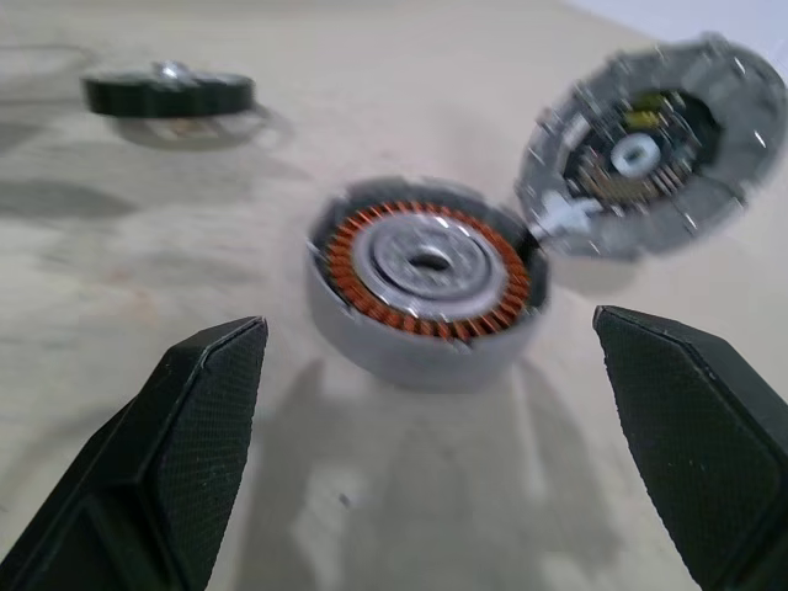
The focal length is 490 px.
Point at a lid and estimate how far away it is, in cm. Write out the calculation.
Position in the image: (658, 144)
Edge pixels: (600, 70), (708, 229)
Size in pixels = √((708 − 600)² + (229 − 70)²) = 192 px
Actual size ≈ 6.2 cm
Distance = focal length × actual size / size in pixels = 490 × 6.2 / 192 = 15.8 cm
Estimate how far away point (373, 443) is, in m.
0.145
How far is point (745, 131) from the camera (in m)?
0.136
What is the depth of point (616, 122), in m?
0.158
